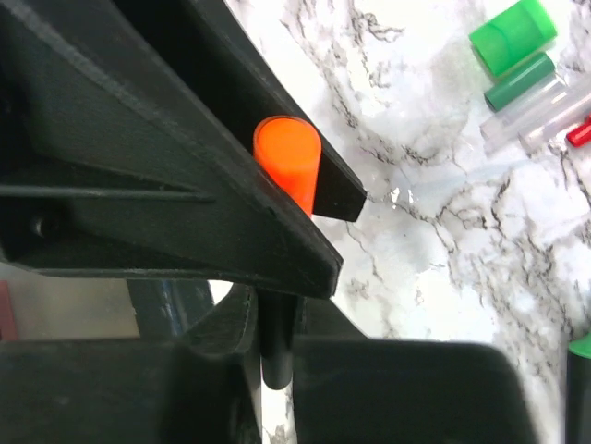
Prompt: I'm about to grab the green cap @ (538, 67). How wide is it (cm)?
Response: The green cap @ (538, 67): about 1.2 cm.

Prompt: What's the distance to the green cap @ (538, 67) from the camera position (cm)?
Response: Estimated at 17.1 cm.

